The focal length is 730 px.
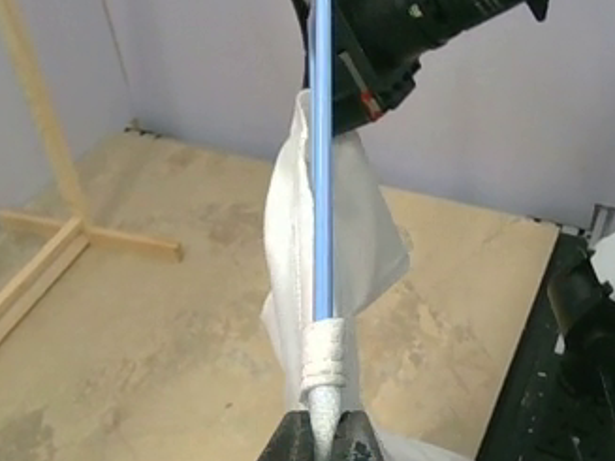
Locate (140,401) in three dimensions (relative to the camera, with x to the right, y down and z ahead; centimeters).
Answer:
(-17.4, 18.0, 76.7)

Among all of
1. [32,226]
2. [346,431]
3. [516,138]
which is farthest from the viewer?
[32,226]

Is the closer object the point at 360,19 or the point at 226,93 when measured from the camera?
the point at 360,19

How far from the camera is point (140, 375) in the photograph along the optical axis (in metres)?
0.796

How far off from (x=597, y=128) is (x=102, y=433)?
663 millimetres

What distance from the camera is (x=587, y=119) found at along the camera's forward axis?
2.876ft

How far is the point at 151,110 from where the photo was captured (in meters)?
1.223

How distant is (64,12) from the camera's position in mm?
1084

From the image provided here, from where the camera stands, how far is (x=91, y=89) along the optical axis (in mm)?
1155

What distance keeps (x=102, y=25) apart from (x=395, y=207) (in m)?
0.528

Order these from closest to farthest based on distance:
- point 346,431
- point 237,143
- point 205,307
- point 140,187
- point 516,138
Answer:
point 346,431, point 205,307, point 516,138, point 140,187, point 237,143

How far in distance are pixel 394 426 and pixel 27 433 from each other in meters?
0.371

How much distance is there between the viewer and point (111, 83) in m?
1.191

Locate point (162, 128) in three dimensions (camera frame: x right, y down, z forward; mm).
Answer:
(-232, -161, 1232)

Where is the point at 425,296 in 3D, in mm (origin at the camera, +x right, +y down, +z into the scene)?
(140, 78, 853)

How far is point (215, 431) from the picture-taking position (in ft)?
2.390

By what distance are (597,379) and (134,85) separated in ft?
2.802

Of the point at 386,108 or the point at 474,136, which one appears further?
the point at 474,136

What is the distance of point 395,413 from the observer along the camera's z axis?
28.51 inches

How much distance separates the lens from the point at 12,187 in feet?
3.428

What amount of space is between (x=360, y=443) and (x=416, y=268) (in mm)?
784

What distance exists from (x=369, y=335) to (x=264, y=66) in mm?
448

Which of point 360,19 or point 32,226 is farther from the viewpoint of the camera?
point 32,226
